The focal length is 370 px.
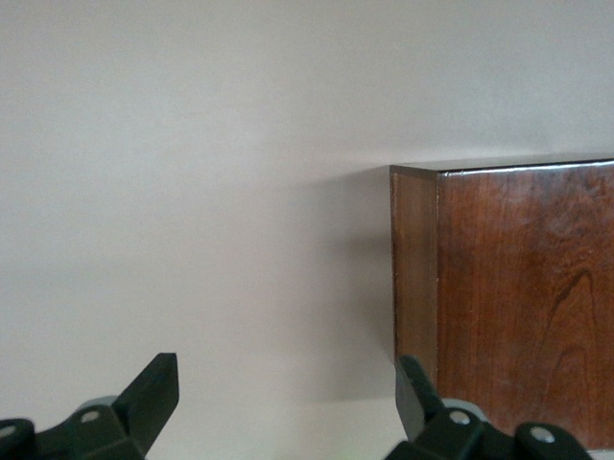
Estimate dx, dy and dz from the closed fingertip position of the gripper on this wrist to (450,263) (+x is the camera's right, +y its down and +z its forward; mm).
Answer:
(158, -32, 225)

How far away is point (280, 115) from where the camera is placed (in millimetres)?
558

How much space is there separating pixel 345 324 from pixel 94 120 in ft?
1.669

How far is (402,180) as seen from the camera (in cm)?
51.4

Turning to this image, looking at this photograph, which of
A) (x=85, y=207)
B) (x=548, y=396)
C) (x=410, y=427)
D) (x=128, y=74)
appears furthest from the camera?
(x=85, y=207)

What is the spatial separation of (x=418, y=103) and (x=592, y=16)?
10.80 inches

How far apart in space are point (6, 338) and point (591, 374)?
85.8cm

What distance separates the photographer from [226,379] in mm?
646

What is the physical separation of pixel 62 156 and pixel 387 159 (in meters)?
0.498

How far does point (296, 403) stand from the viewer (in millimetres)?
658

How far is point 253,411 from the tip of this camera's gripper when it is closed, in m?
0.564

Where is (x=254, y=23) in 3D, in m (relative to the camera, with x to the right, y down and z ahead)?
(-0.080, -0.304, 0.532)

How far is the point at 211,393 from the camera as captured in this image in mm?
651

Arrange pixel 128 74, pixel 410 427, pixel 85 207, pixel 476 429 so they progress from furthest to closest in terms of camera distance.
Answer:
1. pixel 85 207
2. pixel 128 74
3. pixel 410 427
4. pixel 476 429

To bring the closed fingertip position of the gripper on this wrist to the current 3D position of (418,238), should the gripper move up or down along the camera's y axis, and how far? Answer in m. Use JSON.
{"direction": "up", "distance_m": 0.057}

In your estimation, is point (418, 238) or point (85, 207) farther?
point (85, 207)

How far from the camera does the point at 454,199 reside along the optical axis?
0.376 metres

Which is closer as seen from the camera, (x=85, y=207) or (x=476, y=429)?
(x=476, y=429)

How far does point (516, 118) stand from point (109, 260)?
679 millimetres

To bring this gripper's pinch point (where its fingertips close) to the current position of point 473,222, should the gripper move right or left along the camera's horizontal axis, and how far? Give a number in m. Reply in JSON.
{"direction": "right", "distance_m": 0.178}

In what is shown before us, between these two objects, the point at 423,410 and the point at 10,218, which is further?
the point at 10,218

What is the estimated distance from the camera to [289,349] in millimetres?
636

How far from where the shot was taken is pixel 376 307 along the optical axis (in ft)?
2.044

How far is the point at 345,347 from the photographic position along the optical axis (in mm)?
637

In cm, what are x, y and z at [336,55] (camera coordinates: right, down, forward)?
(3.8, -26.3, 54.3)

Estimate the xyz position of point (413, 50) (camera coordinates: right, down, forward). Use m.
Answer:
(0.151, -0.271, 0.543)

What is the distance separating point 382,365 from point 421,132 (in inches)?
15.54
